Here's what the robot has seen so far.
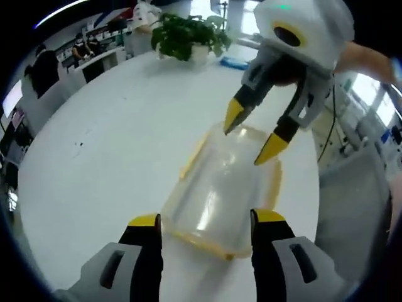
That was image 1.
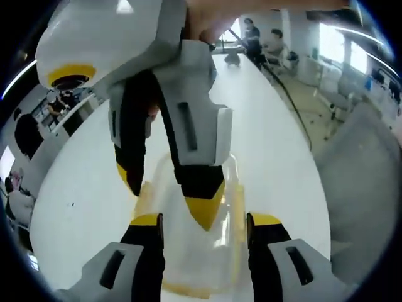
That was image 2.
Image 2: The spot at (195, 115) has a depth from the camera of 0.061 m.
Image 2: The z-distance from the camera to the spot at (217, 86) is 0.517 m.
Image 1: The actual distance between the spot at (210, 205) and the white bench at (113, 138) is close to 0.267 m.
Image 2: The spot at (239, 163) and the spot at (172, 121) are 0.200 m apart.
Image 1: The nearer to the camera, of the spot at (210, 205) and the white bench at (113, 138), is the spot at (210, 205).
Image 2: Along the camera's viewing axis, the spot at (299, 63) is 2.040 m out.
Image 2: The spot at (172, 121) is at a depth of 0.067 m.
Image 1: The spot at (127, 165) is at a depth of 0.230 m.
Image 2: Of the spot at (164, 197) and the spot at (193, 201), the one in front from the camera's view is the spot at (193, 201).
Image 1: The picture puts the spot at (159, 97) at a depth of 0.369 m.
